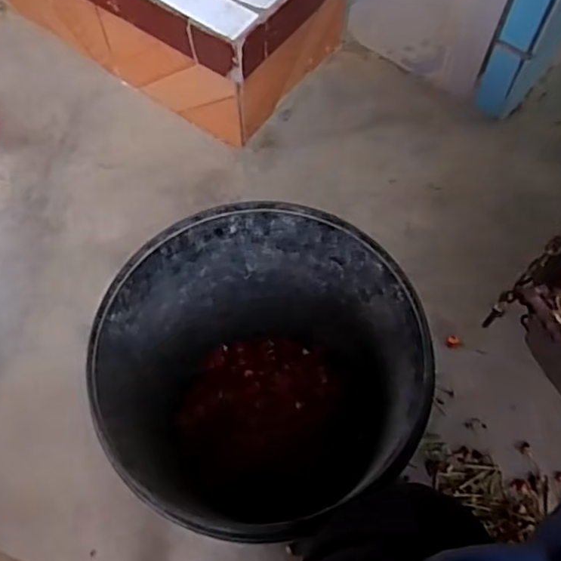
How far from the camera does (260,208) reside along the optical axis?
0.583m

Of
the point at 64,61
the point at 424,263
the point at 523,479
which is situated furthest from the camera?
the point at 64,61

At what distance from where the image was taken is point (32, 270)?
95.9 centimetres

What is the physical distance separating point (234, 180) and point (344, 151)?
7.72 inches

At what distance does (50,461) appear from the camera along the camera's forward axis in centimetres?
84.0

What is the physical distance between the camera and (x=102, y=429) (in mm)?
496

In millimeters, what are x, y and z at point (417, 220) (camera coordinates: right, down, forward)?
(228, -99, 996)

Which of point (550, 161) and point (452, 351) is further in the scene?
point (550, 161)

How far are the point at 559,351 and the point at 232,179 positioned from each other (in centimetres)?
64.1

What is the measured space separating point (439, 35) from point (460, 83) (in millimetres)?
87

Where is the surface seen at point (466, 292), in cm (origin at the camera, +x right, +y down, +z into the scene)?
(29.8, 2.0, 95.6)

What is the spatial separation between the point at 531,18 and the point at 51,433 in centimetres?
91.5

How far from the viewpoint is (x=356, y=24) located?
109.5cm

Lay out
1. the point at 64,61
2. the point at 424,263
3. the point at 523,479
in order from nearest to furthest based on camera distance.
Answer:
the point at 523,479 < the point at 424,263 < the point at 64,61

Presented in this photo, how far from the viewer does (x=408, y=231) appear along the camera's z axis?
3.262 ft

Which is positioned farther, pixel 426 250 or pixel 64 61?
pixel 64 61

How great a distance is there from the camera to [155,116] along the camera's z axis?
105.1 centimetres

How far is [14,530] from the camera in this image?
2.559 ft

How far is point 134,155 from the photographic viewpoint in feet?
3.340

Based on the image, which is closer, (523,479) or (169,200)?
(523,479)

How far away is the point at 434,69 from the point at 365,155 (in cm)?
19.8

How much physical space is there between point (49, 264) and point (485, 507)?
75.6 cm

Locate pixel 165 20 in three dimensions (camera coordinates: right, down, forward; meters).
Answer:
(-0.157, -0.353, 0.810)
